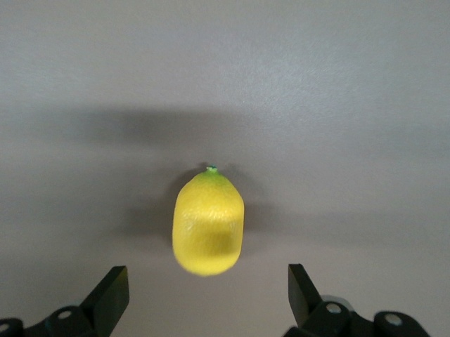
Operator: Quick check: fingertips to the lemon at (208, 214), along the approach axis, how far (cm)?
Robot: 4.5
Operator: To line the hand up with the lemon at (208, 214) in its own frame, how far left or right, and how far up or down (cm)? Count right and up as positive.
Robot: -0.3, 2.1
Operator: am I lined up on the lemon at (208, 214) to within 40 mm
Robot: yep
